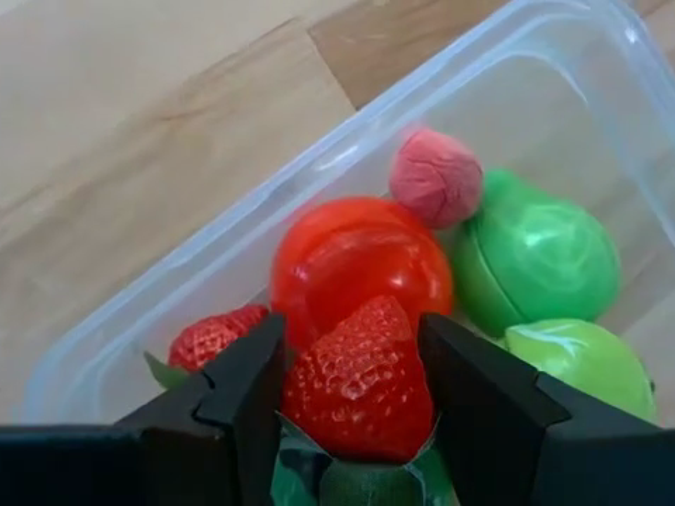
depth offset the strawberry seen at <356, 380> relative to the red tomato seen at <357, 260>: -34 millimetres
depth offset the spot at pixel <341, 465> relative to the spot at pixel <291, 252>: -39 millimetres
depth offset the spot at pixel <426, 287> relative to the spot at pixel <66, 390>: -23 millimetres
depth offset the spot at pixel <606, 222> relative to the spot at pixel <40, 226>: 47 millimetres
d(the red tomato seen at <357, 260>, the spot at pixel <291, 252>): 19 millimetres
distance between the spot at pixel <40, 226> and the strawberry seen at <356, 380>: 121 millimetres
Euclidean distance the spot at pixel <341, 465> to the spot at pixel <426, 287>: 54 millimetres
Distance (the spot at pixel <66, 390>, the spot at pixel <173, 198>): 74 millimetres
